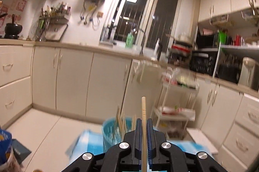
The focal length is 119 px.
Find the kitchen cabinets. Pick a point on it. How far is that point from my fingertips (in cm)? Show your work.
Where the fingertips would meet: at (142, 122), depth ≈ 13.1 cm
Kitchen cabinets: at (104, 83), depth ≈ 110.1 cm
Ahead = object depth − fingertip depth = 110.1 − 13.1 = 97.0 cm
Right of the fingertips ≈ -36.0 cm
Down from the fingertips ≈ -12.5 cm
Straight-line distance = √(ahead² + right² + down²) = √(97.0² + (-36.0)² + (-12.5)²) = 104.2 cm
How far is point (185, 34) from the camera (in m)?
1.436
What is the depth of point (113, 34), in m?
1.574
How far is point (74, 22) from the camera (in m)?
1.270
